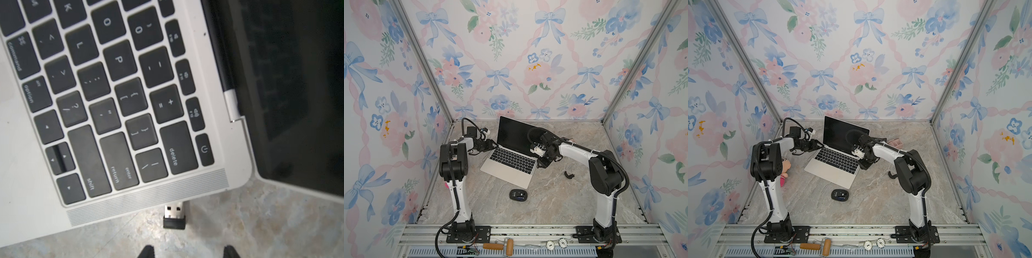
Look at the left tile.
Question: How far is the wireless mouse receiver at [175, 216] displaced sideways from the gripper fingers? Roughly is fine.
Answer: 1 centimetre to the left

Question: Still short of the wireless mouse receiver at [175, 216] after the jaws advance 7 centimetres straight ahead? (Y/N)
Answer: N

